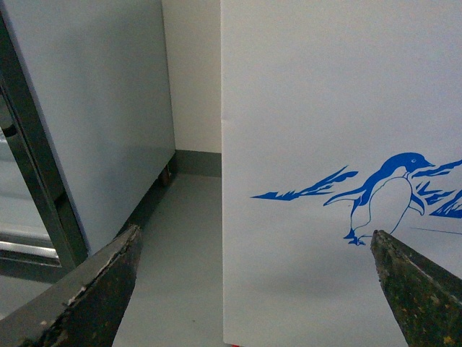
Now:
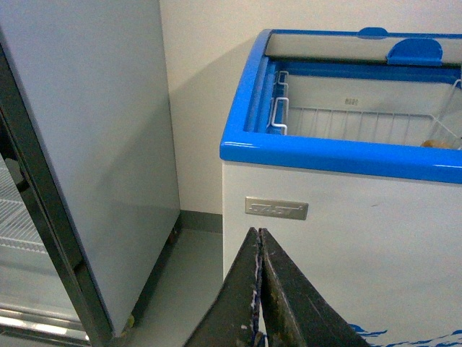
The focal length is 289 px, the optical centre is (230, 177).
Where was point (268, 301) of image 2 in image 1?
on the gripper
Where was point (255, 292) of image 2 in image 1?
on the gripper
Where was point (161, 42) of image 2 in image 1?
[162, 39]
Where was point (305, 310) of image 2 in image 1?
on the gripper
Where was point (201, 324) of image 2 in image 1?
on the gripper
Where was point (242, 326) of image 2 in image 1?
on the gripper
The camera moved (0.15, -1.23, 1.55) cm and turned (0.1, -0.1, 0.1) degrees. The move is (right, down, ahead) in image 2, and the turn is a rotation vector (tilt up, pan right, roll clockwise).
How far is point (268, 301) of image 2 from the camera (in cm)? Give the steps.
Match in image 1: it moves with the camera, so can't triangulate
Depth ~ 8.0 cm
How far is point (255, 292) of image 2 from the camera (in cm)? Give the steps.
Match in image 1: it moves with the camera, so can't triangulate
Depth ~ 6.9 cm
